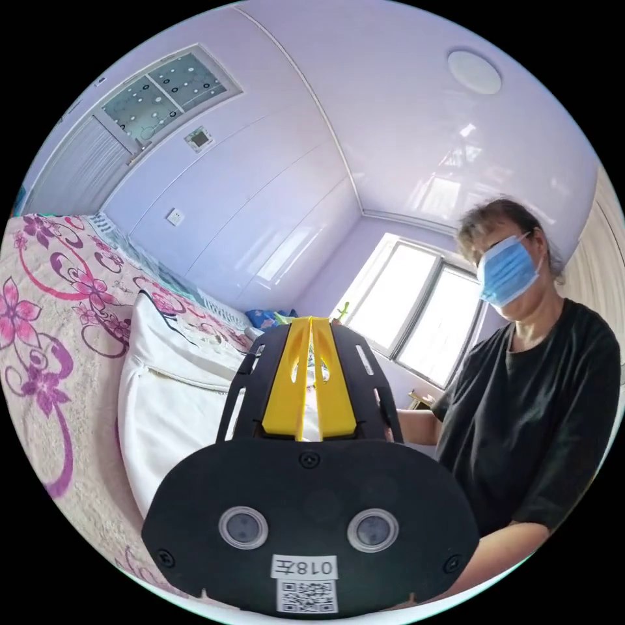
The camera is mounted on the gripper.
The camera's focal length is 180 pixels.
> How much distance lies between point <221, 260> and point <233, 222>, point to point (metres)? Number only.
0.408
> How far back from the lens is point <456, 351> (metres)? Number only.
1.824
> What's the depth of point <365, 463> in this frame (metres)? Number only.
0.044
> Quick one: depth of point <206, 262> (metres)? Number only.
1.588
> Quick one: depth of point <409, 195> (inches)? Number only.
82.4
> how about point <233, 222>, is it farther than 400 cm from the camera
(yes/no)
No
